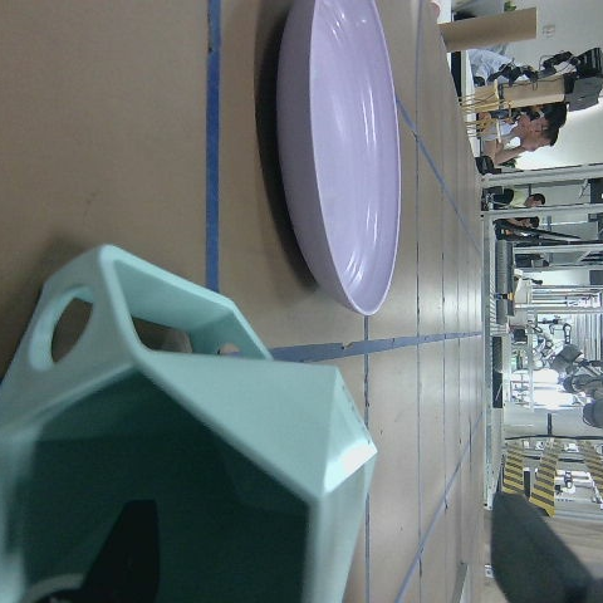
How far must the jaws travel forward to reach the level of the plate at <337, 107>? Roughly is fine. 23 centimetres
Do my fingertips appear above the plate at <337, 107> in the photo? no
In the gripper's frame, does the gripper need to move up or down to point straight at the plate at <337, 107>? up
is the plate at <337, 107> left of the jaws no
